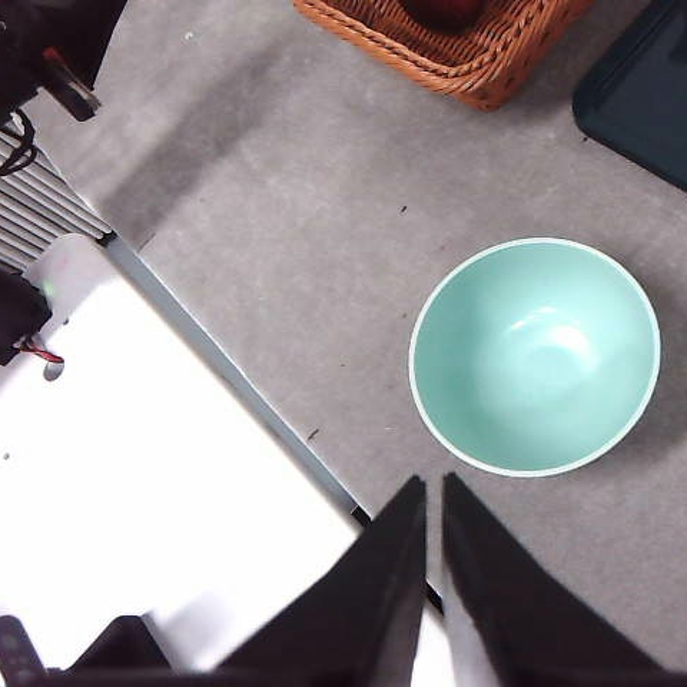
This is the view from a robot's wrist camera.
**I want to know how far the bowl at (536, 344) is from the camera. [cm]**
Its depth is about 36.5 centimeters.

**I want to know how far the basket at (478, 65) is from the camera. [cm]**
Its depth is about 36.7 centimeters.

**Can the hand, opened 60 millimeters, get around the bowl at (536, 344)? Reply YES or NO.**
NO

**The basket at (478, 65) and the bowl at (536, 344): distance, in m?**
I'd say 0.162 meters.

